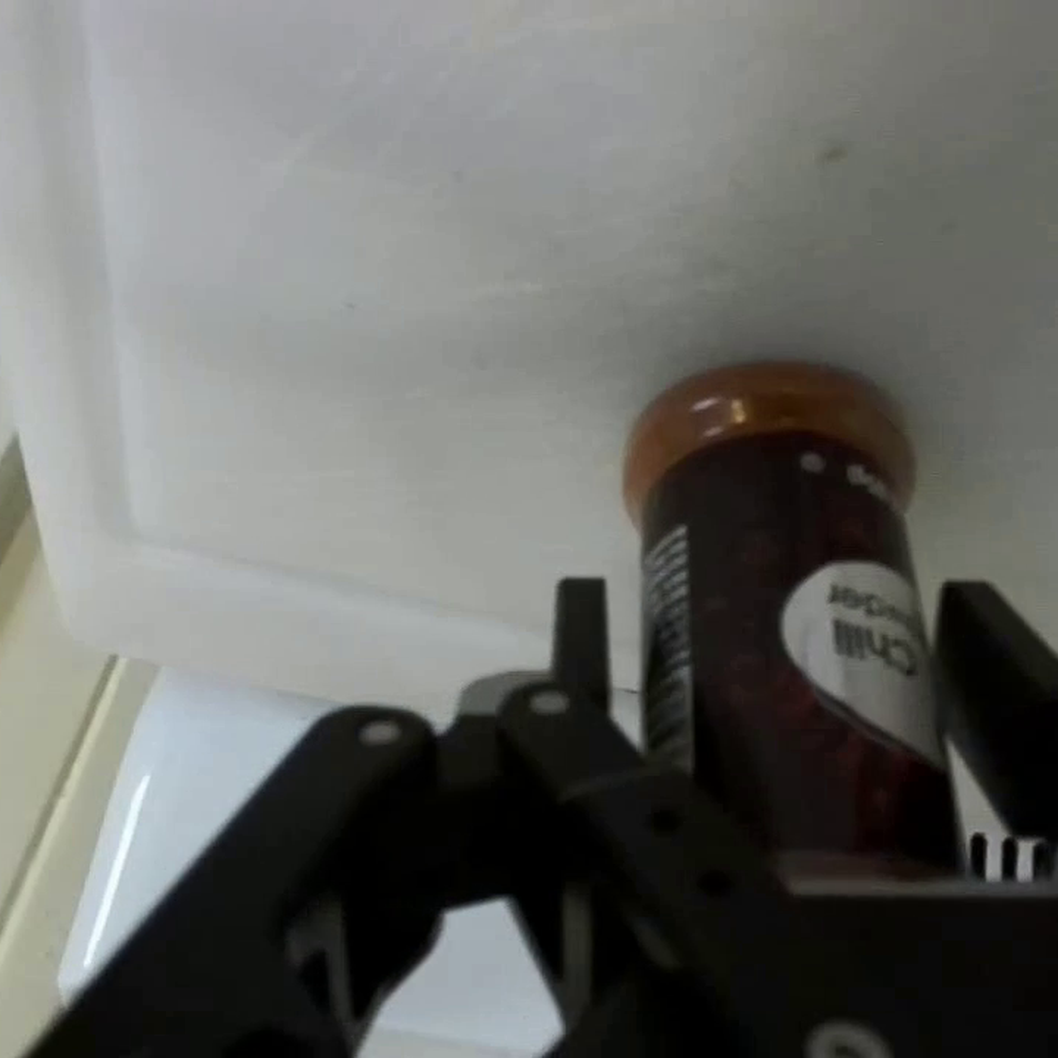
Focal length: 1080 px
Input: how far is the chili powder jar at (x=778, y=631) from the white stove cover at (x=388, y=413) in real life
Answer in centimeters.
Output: About 8.4 centimeters
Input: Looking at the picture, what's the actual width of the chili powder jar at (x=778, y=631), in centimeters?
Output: About 4.2 centimeters
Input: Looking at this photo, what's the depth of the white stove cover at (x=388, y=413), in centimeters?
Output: About 19.6 centimeters
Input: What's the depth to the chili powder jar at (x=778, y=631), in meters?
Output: About 0.151 meters
